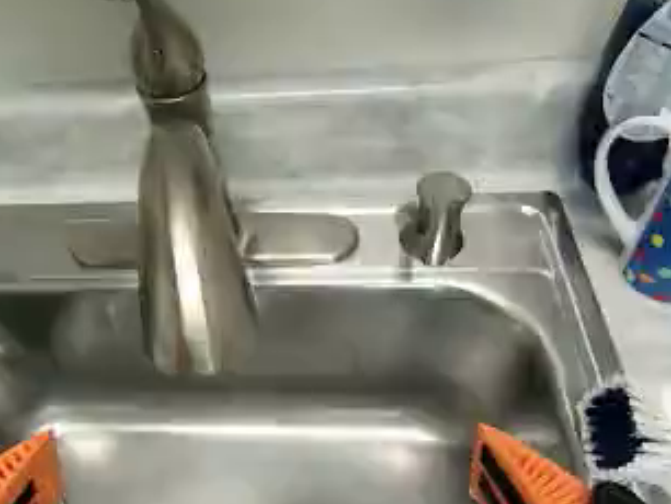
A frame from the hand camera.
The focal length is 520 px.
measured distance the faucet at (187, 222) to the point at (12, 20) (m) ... 0.338
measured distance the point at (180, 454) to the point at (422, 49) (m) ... 0.459
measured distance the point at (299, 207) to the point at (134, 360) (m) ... 0.228
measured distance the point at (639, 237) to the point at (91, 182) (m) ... 0.475
